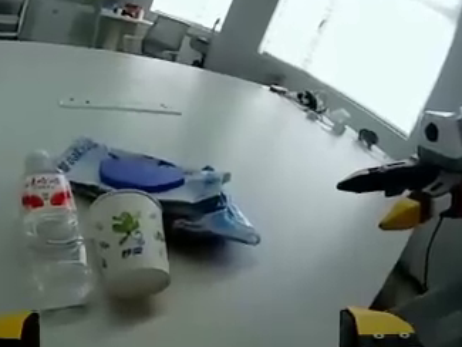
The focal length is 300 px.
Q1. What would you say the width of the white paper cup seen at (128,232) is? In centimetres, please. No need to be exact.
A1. About 6 cm.

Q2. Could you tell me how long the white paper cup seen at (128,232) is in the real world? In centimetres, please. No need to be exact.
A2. Estimated 10 cm.

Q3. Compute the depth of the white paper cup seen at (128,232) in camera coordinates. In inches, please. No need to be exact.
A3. Somewhere near 9 in.

